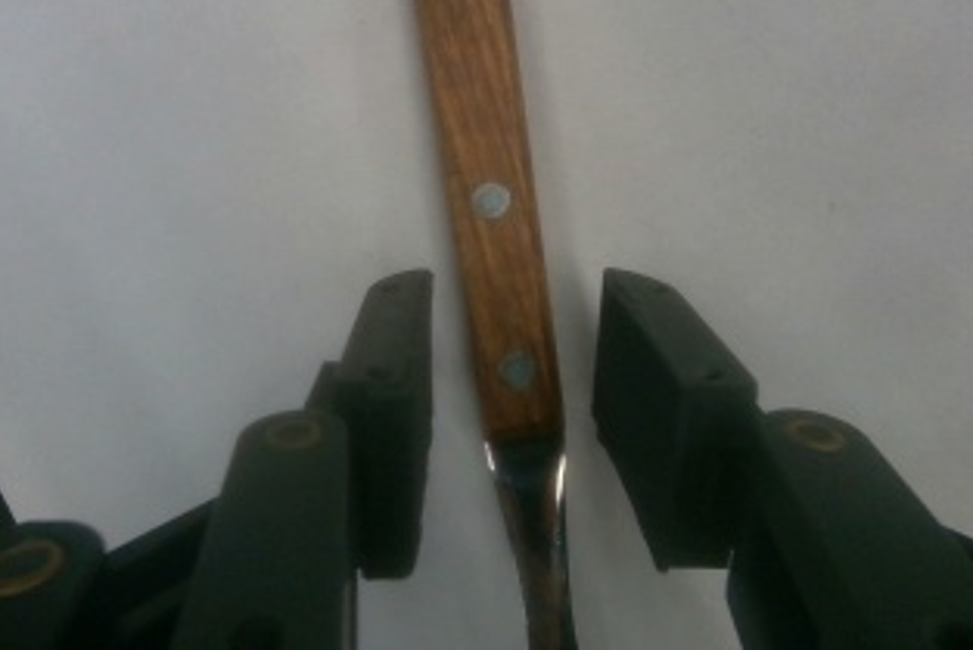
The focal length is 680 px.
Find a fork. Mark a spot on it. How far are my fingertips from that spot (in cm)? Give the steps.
Where the fingertips would meet: pixel (509, 316), depth ≈ 11.2 cm
Fork: pixel (483, 166), depth ≈ 10.8 cm
Ahead = object depth - fingertip depth = 10.8 - 11.2 = -0.4 cm
Right of the fingertips ≈ -0.4 cm
Down from the fingertips ≈ -2.4 cm
Distance = √(ahead² + right² + down²) = √((-0.4)² + (-0.4)² + (-2.4)²) = 2.5 cm
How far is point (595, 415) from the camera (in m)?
0.114
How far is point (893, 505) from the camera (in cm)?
5.8
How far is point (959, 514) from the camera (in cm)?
11.3
